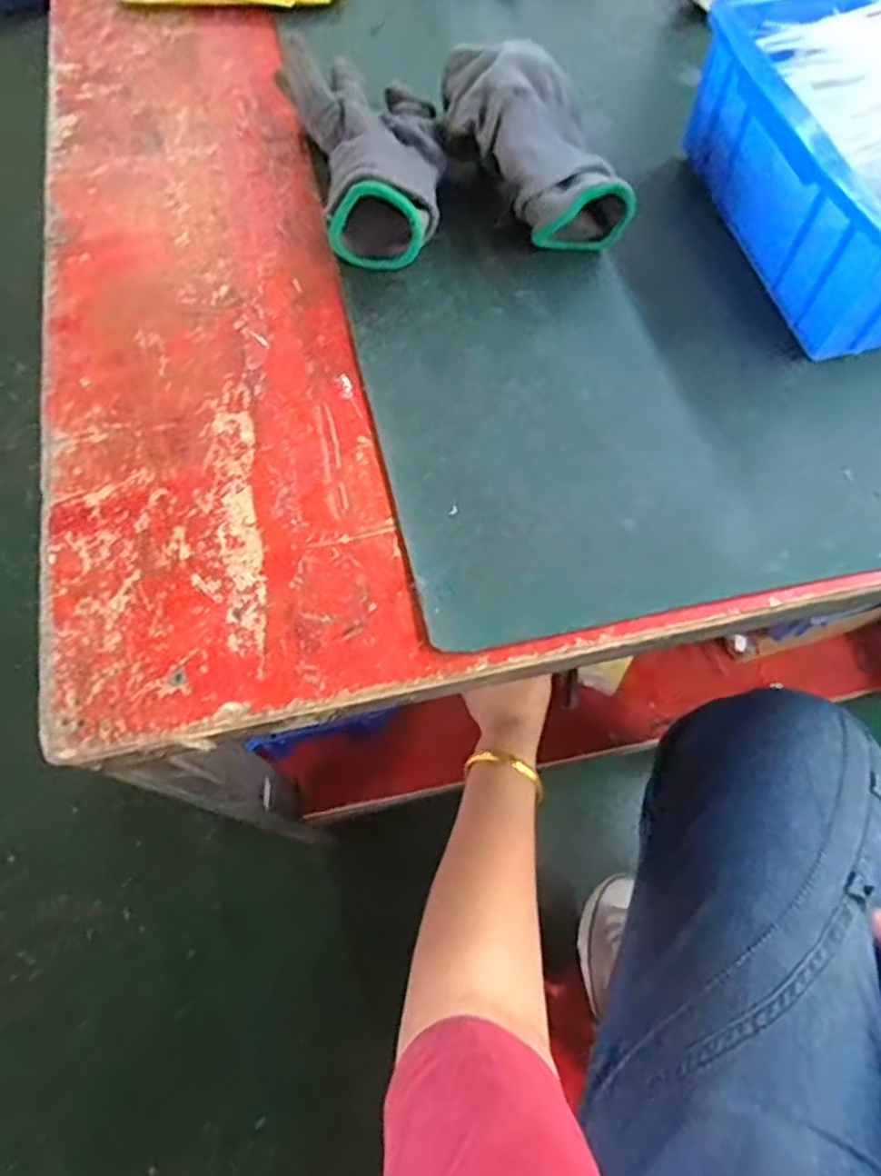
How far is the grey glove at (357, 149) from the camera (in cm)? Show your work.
Opposite edges: (294, 34), (369, 270)
Actual size: about 15.6 cm
Size in the image = sqrt((369 - 294)^2 + (270 - 34)^2) = 248 px
Focal length: about 680 px
Depth = focal length * actual size / size in the image = 680 * 15.6 / 248 = 42.8 cm
